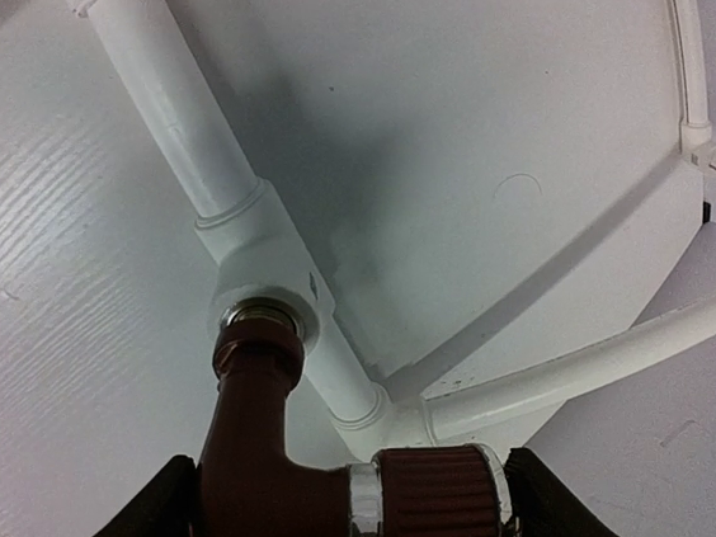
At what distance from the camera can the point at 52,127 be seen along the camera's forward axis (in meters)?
0.128

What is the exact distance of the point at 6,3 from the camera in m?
0.101

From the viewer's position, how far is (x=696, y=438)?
1.037ft

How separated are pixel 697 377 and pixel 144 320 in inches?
19.45

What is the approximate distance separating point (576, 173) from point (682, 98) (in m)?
0.201

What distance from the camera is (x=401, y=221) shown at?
21.7 centimetres

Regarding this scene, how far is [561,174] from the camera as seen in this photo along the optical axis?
0.265m

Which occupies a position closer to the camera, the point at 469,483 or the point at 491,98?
the point at 469,483

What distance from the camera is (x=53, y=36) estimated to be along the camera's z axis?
11.6cm

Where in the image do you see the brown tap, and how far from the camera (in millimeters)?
[277, 460], 81 millimeters

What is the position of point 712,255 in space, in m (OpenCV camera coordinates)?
(0.457, -0.013, 0.435)

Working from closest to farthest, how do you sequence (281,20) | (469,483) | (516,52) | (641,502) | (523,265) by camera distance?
(469,483), (281,20), (516,52), (523,265), (641,502)

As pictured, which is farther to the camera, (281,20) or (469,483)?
(281,20)

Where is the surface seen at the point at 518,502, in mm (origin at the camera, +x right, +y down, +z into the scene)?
(35, 50, 81)

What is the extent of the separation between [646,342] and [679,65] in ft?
0.966

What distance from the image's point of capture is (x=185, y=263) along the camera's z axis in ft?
0.568

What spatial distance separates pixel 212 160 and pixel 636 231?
368 mm

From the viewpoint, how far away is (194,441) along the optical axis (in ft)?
0.678
